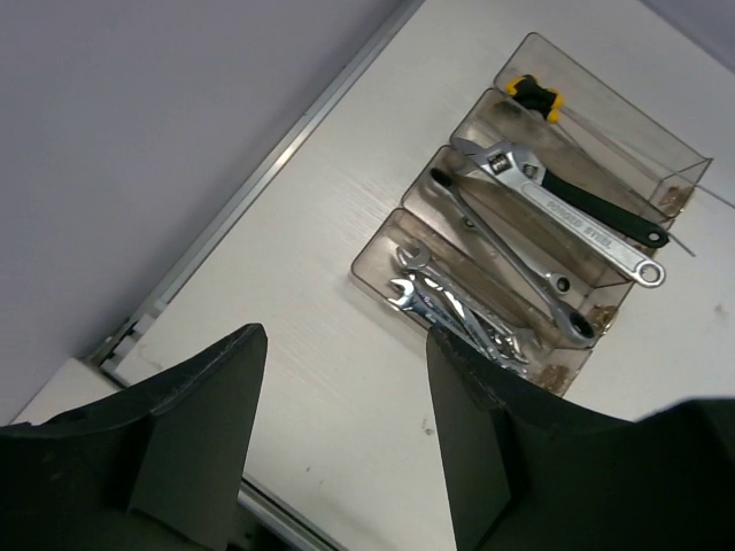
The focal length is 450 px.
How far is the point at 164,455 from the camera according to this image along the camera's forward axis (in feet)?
0.252

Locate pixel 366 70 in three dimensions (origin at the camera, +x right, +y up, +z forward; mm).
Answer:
(4, 236, 497)

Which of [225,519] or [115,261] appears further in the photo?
[115,261]

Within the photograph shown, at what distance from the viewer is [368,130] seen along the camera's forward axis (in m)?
0.487

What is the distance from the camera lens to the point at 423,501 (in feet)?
1.450

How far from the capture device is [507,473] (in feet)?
0.228

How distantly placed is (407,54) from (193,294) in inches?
13.83

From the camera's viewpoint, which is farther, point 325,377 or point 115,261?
point 325,377

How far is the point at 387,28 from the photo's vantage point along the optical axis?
19.91 inches

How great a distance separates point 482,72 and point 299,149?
0.227m

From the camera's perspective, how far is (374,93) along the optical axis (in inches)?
19.41

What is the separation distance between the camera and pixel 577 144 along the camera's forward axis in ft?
1.570

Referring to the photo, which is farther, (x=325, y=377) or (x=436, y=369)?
(x=325, y=377)

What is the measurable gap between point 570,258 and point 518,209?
0.077m

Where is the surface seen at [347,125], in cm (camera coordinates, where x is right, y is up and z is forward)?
(-1.7, 17.0, 48.6)

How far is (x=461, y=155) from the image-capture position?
1.558 ft

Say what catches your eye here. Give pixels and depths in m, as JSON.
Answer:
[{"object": "raised rail", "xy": [287, 155], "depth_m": 0.477}, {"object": "silver adjustable wrench", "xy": [580, 225], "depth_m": 0.434}, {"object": "yellow-black handle", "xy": [534, 94], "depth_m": 0.464}, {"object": "long ratchet wrench", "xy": [510, 254], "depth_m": 0.434}]

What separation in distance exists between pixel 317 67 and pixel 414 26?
13.3 cm
